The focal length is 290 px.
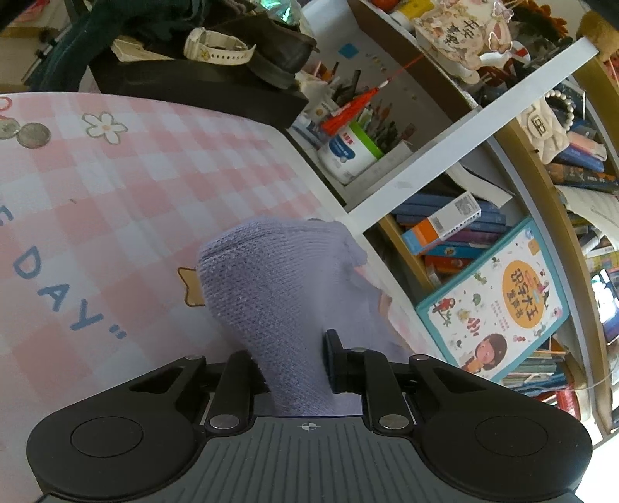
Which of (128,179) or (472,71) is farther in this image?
(472,71)

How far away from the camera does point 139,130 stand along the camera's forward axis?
17.9cm

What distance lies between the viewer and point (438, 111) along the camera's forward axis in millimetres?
602

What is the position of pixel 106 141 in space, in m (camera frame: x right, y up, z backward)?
(-0.138, 0.085, -0.146)

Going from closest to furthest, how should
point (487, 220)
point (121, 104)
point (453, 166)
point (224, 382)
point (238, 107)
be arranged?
point (224, 382) → point (121, 104) → point (238, 107) → point (453, 166) → point (487, 220)

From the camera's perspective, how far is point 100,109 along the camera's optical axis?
0.151 metres

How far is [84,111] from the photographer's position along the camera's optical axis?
0.138 m

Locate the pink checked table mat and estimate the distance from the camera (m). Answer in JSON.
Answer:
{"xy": [116, 186], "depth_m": 0.140}

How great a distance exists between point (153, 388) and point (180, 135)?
22.3 cm

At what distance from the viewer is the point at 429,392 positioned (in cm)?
7.0

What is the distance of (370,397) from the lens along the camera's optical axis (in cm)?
6.9

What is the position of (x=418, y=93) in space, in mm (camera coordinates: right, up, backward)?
(277, 442, -606)

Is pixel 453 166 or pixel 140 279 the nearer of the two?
pixel 140 279

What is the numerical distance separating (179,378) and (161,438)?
26 mm

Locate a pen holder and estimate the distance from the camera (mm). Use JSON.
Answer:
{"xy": [356, 143], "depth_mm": 480}

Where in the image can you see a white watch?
[217, 47]

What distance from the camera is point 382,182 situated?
0.447 m

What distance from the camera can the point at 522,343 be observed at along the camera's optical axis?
1.436 feet

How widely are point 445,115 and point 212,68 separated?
22.80 inches

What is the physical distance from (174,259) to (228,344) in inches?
2.20
